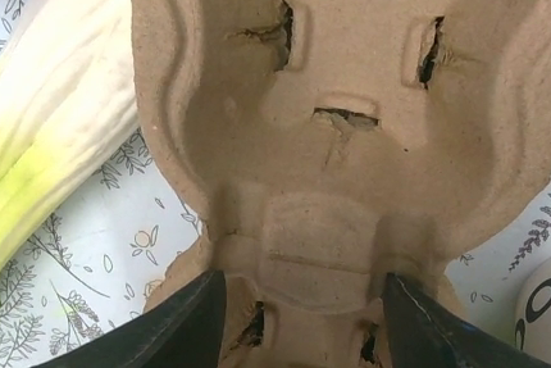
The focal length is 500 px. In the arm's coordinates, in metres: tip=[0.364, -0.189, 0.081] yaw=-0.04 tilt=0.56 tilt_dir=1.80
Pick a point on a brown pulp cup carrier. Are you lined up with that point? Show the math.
Brown pulp cup carrier: at (360, 78)
Where the gripper would land: (304, 284)
Gap right in the image ~ 0.012 m
Gap up in the image ~ 0.057 m
Image right, in the arm's axes = (cos(yaw), sin(yaw)) = (cos(-0.04), sin(-0.04)) = (0.999, -0.040)
Image up, in the arm's axes = (-sin(yaw), cos(yaw)) = (0.040, 0.999)
Move = gap right * image right + gap up * image up = 0.012 * (0.999, -0.040) + 0.057 * (0.040, 0.999) = (0.014, 0.056) m
Goal = tip + move = (0.364, -0.189) + (0.014, 0.056) = (0.378, -0.133) m
Distance to move = sqrt(0.014**2 + 0.056**2) = 0.058 m
Lined up (within 0.02 m)? 0.058 >= 0.02, so no
